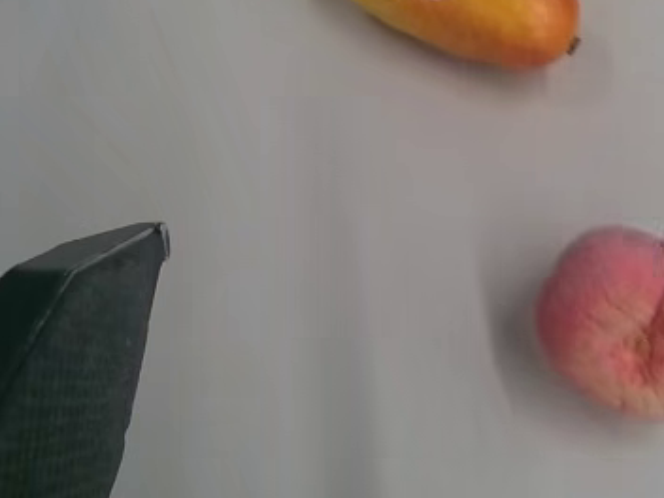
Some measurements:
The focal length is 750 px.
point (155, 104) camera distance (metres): 0.309
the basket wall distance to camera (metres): No basket wall in this image
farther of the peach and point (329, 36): point (329, 36)
